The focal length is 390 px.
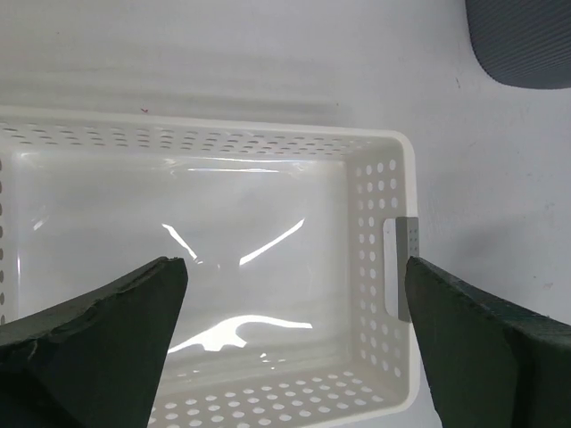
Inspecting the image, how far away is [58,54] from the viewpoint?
29.8 cm

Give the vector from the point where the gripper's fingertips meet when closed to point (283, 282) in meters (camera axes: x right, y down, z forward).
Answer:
(-0.004, 0.038, 0.197)

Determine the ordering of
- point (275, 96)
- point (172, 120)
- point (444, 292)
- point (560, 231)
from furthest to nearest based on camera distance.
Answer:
point (560, 231)
point (275, 96)
point (172, 120)
point (444, 292)

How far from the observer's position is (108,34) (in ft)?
1.018

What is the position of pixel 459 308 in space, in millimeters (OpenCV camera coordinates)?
(45, 25, 100)

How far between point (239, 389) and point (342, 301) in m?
0.119

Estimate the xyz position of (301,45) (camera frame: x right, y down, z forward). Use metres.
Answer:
(0.015, -0.155, 0.363)

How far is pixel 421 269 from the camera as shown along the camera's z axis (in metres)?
0.132

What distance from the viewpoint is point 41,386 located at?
7.0 cm

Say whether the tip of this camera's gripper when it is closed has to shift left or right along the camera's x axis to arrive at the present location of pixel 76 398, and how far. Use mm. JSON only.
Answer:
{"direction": "left", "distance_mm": 46}

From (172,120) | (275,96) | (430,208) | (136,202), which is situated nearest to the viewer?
(172,120)

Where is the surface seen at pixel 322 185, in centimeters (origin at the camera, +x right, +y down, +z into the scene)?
(3.4, -2.5, 36.0)

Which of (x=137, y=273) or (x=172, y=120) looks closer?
(x=137, y=273)

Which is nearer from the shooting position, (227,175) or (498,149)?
(227,175)

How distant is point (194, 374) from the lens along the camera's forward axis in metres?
0.319

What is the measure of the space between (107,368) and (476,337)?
0.088m

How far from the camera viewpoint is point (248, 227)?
0.337 m

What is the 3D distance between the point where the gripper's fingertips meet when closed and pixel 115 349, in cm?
6.9

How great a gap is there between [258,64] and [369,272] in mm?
207

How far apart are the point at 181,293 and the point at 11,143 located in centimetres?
20.9

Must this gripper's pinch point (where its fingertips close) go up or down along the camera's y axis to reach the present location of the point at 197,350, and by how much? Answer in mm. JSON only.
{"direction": "down", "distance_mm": 89}

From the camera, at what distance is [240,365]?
33.2cm

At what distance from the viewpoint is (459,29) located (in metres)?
0.419

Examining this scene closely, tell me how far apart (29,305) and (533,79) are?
53.0cm

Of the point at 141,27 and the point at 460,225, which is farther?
the point at 460,225

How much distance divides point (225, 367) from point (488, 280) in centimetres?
29.4

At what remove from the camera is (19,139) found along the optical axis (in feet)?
0.874
